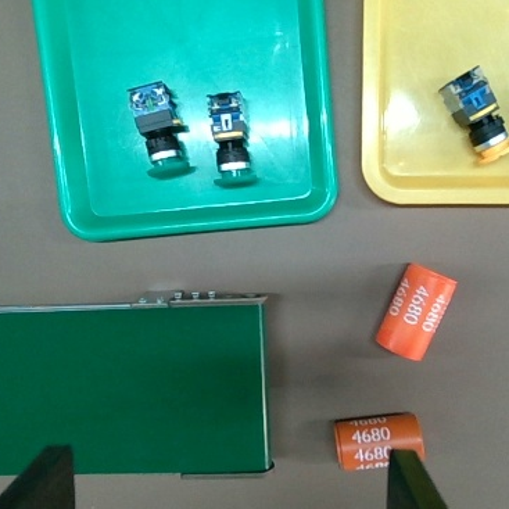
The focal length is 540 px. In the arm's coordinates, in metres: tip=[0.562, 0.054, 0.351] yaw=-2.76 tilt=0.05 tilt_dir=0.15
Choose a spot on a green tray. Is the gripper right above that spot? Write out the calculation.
Green tray: pixel (204, 14)
Where the gripper would land: (273, 290)
Gap right in the picture: about -0.061 m
Gap up in the picture: about 0.254 m
Picture right, in the arm's axes = (cos(yaw), sin(yaw)) = (cos(-2.76), sin(-2.76)) = (-0.928, -0.372)
Picture up, in the arm's axes = (-sin(yaw), cos(yaw)) = (0.372, -0.928)
Move = gap right * picture right + gap up * picture up = -0.061 * (-0.928, -0.372) + 0.254 * (0.372, -0.928) = (0.151, -0.213) m
New position = tip + move = (0.562, 0.054) + (0.151, -0.213) = (0.713, -0.159) m
Distance to move = sqrt(0.151^2 + (-0.213)^2) = 0.261 m
Lined up (within 0.02 m)? 0.261 >= 0.02, so no
